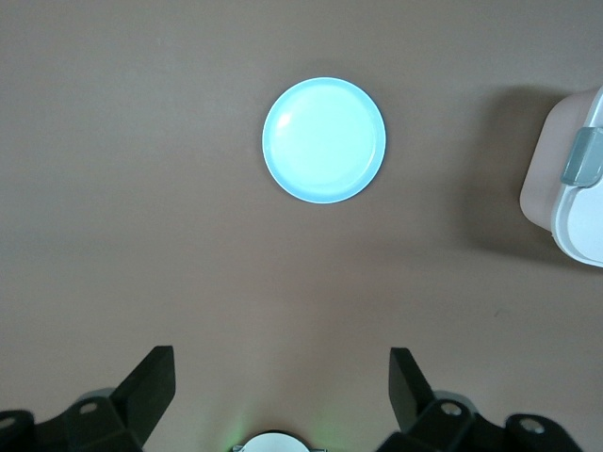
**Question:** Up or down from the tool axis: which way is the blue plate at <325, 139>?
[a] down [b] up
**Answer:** b

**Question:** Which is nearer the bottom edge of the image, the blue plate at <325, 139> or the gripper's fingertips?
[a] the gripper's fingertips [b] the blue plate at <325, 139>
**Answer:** a

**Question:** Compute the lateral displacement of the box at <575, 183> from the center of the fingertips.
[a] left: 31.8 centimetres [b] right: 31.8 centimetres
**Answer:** b

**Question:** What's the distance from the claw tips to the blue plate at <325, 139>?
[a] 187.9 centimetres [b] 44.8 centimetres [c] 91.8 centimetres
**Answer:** b

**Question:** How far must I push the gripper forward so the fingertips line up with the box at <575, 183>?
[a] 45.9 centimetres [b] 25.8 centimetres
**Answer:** b

